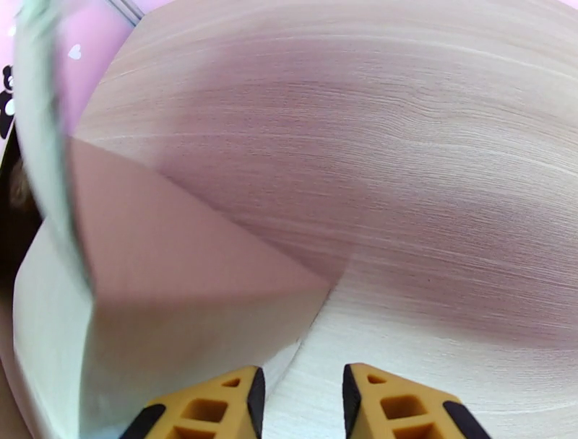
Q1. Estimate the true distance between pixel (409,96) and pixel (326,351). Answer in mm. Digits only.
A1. 209

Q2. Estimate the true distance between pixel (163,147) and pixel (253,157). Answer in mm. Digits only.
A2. 119

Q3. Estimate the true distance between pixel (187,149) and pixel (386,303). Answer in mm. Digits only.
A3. 231

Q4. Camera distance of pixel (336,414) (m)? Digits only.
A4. 0.180

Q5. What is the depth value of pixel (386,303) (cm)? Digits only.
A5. 19.2

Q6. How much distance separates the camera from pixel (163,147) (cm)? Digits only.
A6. 29.6

